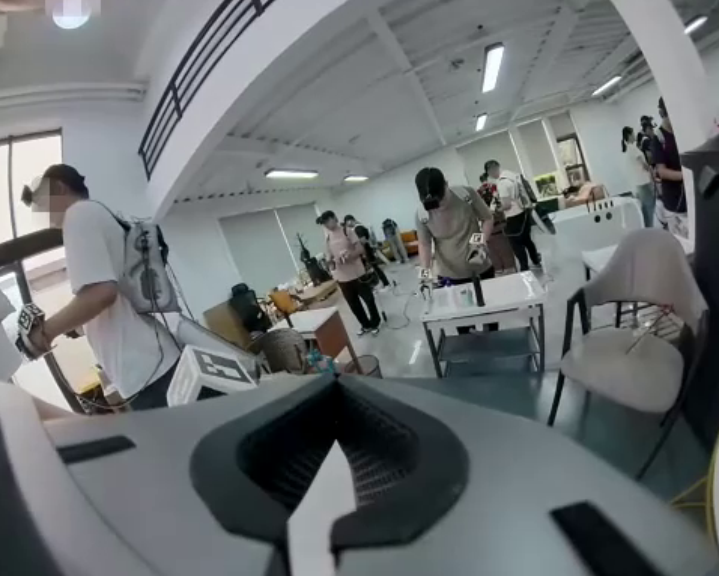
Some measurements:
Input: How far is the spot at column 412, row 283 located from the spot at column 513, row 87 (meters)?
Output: 4.00
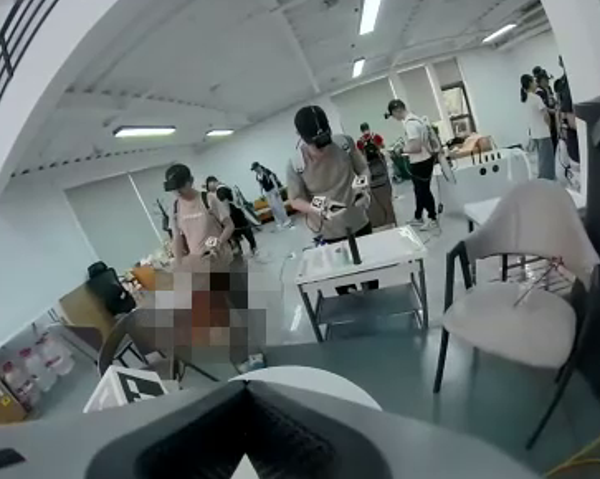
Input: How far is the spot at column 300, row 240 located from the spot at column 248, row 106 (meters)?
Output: 3.01
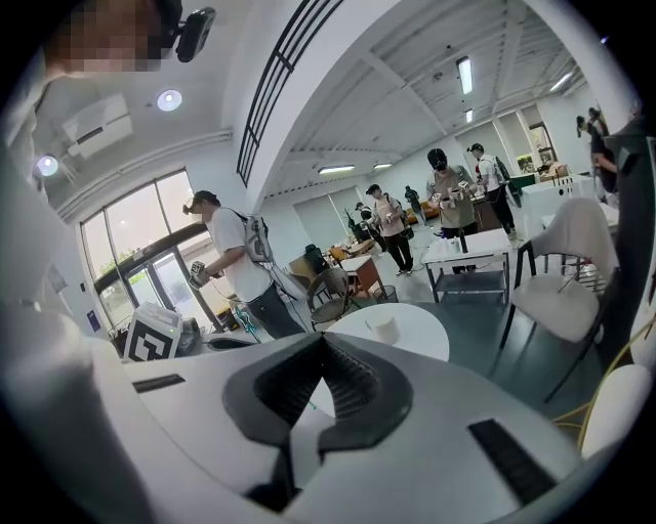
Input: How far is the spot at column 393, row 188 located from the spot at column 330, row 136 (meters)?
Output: 3.43
